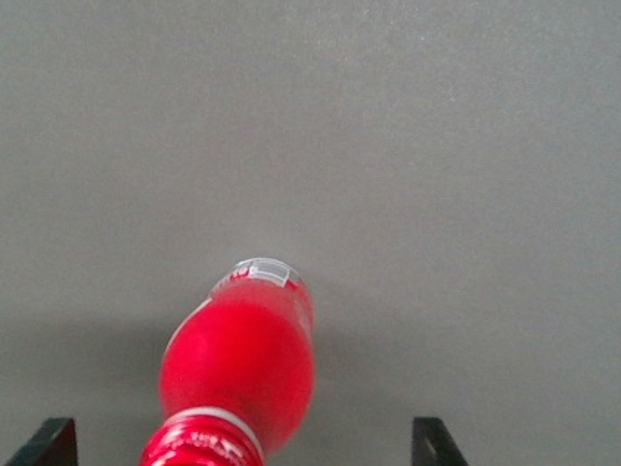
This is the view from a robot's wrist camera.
What's the depth of the surface at (x=27, y=283) in this frame (centimeters)? Answer in JSON.
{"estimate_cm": 29.1}

What's the depth of the surface at (x=595, y=257) in this frame (centimeters)? Answer in JSON.
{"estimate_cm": 29.9}

What's the depth of the surface at (x=300, y=214) in this frame (centimeters)? Answer in JSON.
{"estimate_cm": 29.2}

What's the depth of the surface at (x=372, y=117) in this frame (centimeters)? Answer in JSON.
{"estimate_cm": 28.9}

What's the depth of the surface at (x=145, y=292) in this frame (centimeters)? Answer in JSON.
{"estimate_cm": 29.3}

What's the depth of the surface at (x=441, y=207) in this frame (centimeters)? Answer in JSON.
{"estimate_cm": 29.4}

Tell me how far into the scene the surface at (x=9, y=21) sits, measured from the camera. Measure in centimeters. Answer in JSON.
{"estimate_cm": 27.9}

